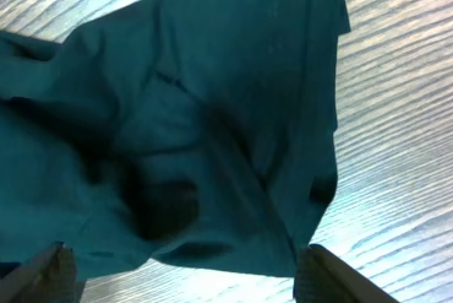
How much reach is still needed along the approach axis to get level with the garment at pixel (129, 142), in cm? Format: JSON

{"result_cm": 19.2}

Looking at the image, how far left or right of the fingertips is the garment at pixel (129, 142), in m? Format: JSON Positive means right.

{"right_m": -0.042}

